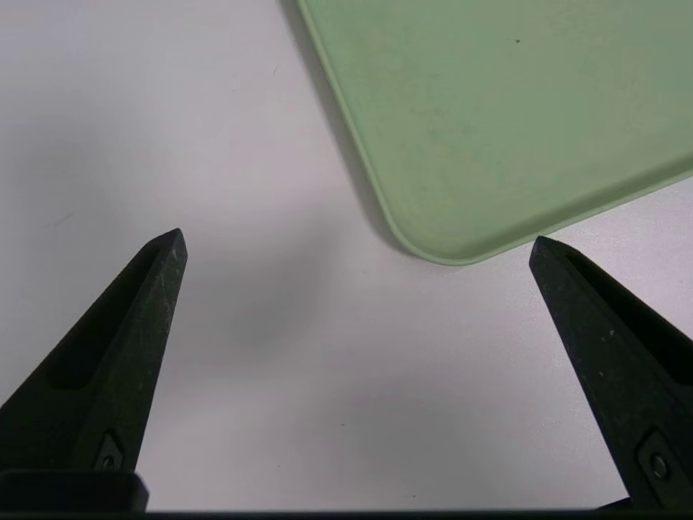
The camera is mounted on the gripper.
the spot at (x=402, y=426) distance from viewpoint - 23.5 cm
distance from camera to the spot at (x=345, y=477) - 23.6 cm
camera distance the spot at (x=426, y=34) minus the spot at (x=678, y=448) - 14.7 cm
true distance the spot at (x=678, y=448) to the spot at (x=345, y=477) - 18.8 cm
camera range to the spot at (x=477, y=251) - 22.8 cm
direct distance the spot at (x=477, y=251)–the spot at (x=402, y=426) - 9.5 cm
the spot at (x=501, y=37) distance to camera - 22.3 cm
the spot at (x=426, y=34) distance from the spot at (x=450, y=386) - 17.0 cm
